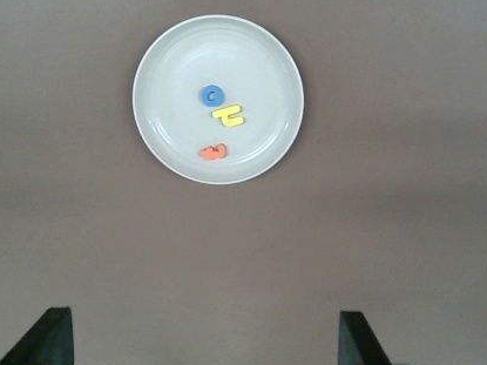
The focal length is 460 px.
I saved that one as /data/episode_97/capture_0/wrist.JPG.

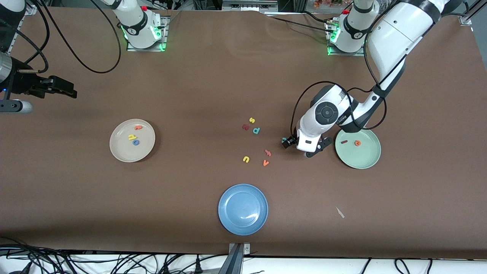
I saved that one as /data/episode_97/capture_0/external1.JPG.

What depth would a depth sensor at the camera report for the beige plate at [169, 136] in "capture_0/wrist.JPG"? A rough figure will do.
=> ~56 centimetres.
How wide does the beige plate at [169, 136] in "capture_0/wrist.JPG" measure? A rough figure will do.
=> ~20 centimetres.
